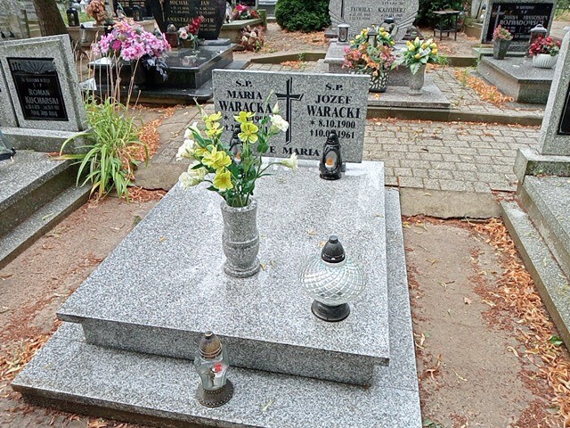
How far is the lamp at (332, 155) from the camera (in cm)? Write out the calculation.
Opposite edges: (332, 130), (332, 180)
Actual size ≈ 27.5 cm
Apparent size = 180 - 130 = 50 px
Focal length ≈ 460 px
Depth = focal length · actual size / apparent size = 460 · 27.5 / 50 = 253.0 cm
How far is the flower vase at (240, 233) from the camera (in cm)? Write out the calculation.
Opposite edges: (239, 207), (242, 278)
Actual size ≈ 26.2 cm
Apparent size = √((242 - 239)² + (278 - 207)²) = 71 px
Depth = focal length · actual size / apparent size = 460 · 26.2 / 71 = 169.7 cm
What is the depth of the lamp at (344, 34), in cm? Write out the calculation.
Opposite edges: (343, 23), (342, 43)
Actual size ≈ 24.2 cm
Apparent size = √((343 - 342)² + (43 - 23)²) = 20 px
Depth = focal length · actual size / apparent size = 460 · 24.2 / 20 = 556.6 cm
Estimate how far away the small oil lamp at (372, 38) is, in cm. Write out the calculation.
Opposite edges: (373, 26), (372, 46)
Actual size ≈ 21.6 cm
Apparent size = √((373 - 372)² + (46 - 26)²) = 20 px
Depth = focal length · actual size / apparent size = 460 · 21.6 / 20 = 496.8 cm
